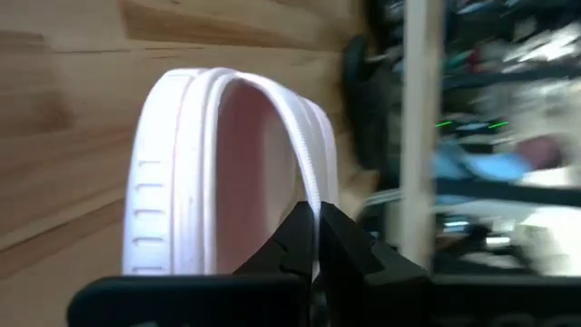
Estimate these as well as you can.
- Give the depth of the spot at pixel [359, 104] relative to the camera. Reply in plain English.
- Roughly 0.503 m from the viewpoint.
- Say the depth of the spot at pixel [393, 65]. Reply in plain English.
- It's about 0.641 m away.
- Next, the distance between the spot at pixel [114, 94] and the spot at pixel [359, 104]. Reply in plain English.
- Approximately 0.405 m.
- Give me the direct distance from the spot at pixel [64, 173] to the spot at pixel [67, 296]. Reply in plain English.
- About 0.065 m.
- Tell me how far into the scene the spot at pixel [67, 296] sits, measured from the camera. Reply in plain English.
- Somewhere near 0.152 m.
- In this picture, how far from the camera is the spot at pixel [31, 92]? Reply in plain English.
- 0.134 m.
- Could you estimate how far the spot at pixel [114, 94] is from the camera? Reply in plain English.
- Its depth is about 0.167 m.
